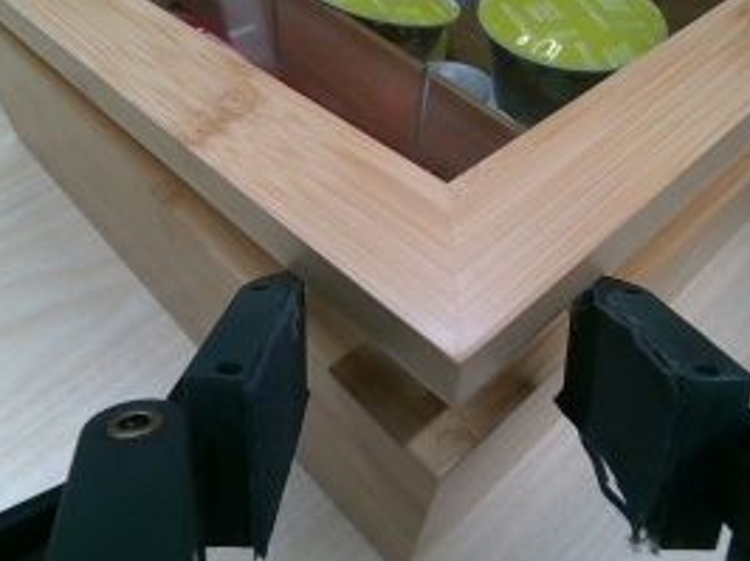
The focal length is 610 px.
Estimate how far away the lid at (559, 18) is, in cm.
17.4
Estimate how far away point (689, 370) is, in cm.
6.9
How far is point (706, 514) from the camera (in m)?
0.07
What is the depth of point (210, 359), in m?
0.07
